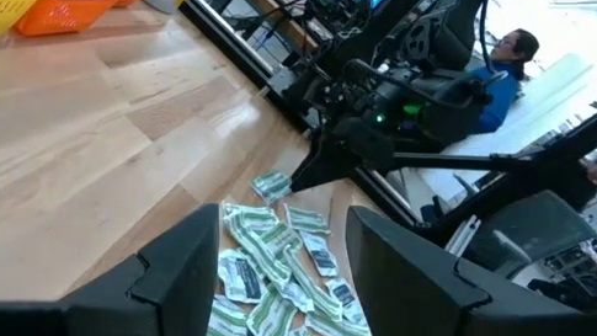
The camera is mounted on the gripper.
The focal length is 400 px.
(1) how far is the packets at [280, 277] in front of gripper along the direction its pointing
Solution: 210mm
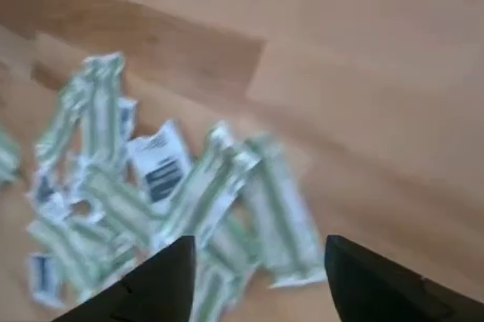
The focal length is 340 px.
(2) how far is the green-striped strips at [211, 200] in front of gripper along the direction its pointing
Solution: 91mm
